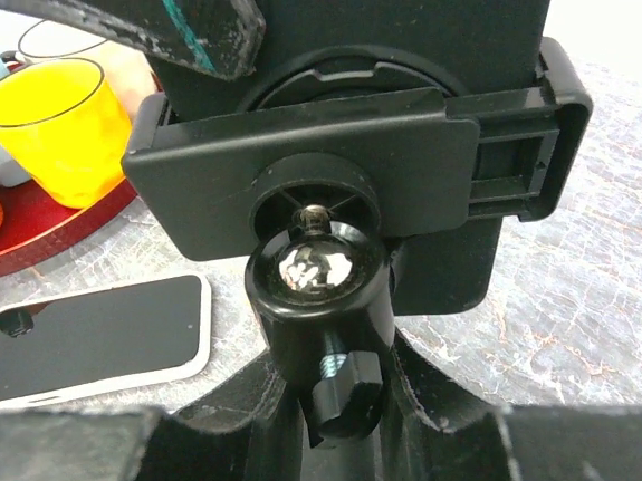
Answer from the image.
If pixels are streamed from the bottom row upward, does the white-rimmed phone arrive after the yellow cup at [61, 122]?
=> no
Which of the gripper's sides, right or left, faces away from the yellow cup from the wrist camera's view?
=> right
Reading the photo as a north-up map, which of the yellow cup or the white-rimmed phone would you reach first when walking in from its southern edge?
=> the white-rimmed phone
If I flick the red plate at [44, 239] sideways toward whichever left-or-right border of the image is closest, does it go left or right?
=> left
